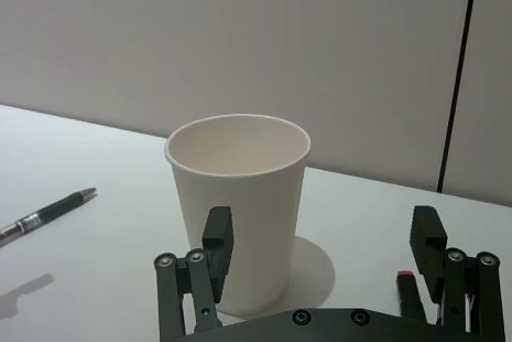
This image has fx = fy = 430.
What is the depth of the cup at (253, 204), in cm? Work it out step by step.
Physical size ≈ 12.9 cm
Opposite edges: (229, 115), (278, 298)
Size in pixels = √((278 − 229)² + (298 − 115)²) = 189 px
Distance = focal length × physical size ÷ size in pixels = 430 × 12.9 ÷ 189 = 29.3 cm
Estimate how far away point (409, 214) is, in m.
0.396
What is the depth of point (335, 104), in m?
0.439
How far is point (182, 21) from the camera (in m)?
0.466
